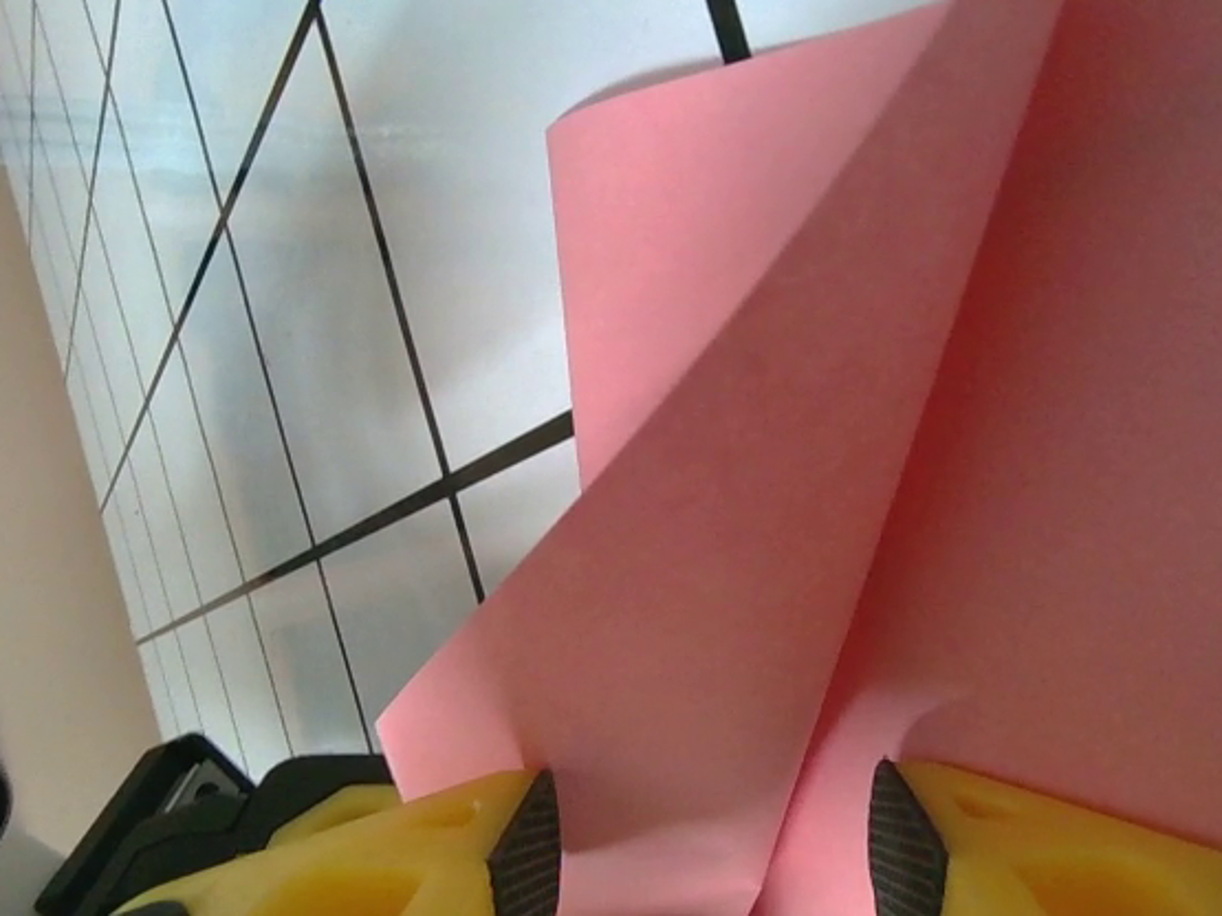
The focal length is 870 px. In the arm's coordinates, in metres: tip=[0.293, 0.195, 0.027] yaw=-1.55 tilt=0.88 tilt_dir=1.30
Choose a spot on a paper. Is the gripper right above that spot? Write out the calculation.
Paper: pixel (1086, 595)
Spot straight below the gripper: (734, 800)
Gap right in the picture ~ 0.031 m
Gap up in the picture ~ 0.028 m
Picture right, in the arm's axes = (cos(yaw), sin(yaw)) = (cos(-1.55), sin(-1.55)) = (0.021, -1.000)
Picture up, in the arm's axes = (-sin(yaw), cos(yaw)) = (1.000, 0.021)
Move = gap right * picture right + gap up * picture up = 0.031 * (0.021, -1.000) + 0.028 * (1.000, 0.021) = (0.029, -0.030) m
New position = tip + move = (0.293, 0.195) + (0.029, -0.030) = (0.322, 0.165) m
Distance to move = sqrt(0.029**2 + (-0.030)**2) = 0.042 m
Lined up (within 0.02 m)? 0.042 >= 0.02, so no
